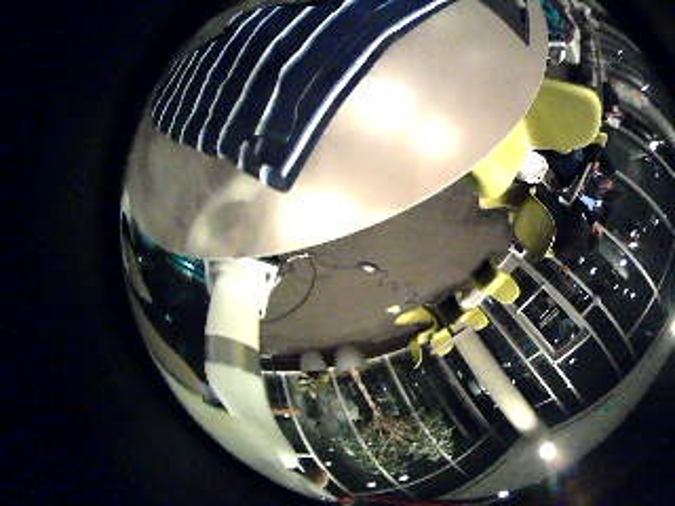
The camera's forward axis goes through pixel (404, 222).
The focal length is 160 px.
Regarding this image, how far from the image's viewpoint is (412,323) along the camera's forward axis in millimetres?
2504

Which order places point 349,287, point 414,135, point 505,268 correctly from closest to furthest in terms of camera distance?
point 414,135, point 349,287, point 505,268

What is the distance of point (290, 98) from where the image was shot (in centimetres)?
7.8

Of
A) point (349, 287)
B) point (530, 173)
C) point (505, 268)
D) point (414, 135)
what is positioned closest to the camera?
point (414, 135)

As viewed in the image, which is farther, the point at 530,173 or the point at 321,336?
the point at 321,336

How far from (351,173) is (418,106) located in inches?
3.59

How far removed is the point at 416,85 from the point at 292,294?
1.62m

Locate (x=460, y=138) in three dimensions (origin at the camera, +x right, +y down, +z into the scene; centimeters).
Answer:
(6.7, -10.1, 16.9)

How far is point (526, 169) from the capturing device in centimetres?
104.8

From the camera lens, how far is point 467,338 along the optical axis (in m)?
2.75

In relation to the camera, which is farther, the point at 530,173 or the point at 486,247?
the point at 486,247

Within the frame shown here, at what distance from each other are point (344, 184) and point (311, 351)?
3.11 metres

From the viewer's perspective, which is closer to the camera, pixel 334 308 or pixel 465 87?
pixel 465 87

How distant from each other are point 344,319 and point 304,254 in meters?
1.18

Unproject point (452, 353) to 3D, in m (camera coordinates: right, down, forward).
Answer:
(1.609, 4.418, 4.276)

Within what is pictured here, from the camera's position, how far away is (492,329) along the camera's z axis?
4.46 metres

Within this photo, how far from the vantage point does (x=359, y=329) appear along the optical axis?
1.98 metres

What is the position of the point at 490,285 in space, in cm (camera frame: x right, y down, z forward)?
(134.2, 98.8, 220.3)

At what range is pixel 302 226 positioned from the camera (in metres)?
0.14

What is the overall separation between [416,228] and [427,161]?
1157 millimetres

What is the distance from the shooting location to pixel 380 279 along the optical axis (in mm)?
1502

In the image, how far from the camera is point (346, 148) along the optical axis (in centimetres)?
12.5

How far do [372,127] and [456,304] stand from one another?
10.394 feet
